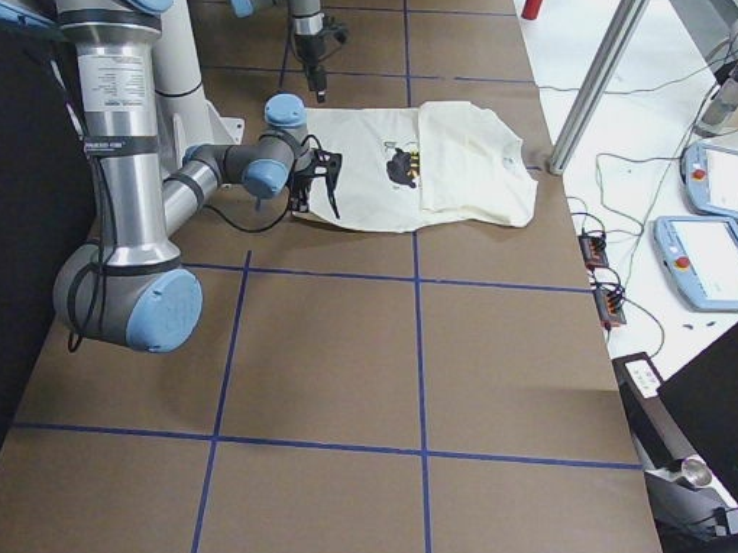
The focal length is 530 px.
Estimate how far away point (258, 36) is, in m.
1.813
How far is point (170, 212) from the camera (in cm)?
90.9
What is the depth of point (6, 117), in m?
1.018
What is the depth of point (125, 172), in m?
0.654
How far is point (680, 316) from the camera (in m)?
1.303
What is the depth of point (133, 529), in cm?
92.8
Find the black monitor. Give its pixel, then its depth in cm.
(727, 400), 86.4 cm
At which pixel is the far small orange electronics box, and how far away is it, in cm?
(592, 246), 138.1 cm
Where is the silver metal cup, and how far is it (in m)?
(695, 468), 1.067 m
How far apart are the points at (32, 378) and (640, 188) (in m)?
1.663
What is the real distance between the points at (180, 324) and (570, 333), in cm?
85.2
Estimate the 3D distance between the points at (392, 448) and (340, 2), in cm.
165.6
